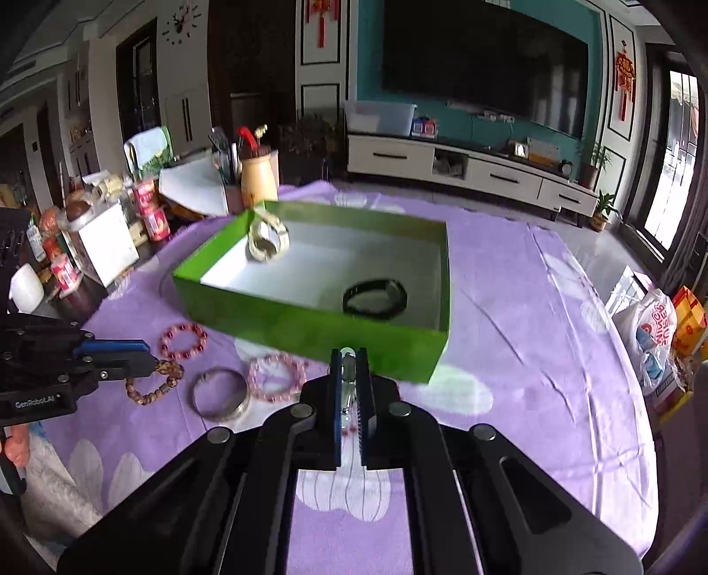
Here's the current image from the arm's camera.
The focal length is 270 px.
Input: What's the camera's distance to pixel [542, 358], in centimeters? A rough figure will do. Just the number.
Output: 25
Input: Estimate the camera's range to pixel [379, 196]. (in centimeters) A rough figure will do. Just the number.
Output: 59
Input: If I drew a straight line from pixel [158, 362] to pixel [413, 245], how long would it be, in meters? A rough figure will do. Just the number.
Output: 0.33
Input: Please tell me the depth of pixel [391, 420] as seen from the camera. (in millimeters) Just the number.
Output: 77
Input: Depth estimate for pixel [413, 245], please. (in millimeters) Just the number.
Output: 372
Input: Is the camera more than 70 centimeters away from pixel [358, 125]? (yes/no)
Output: yes
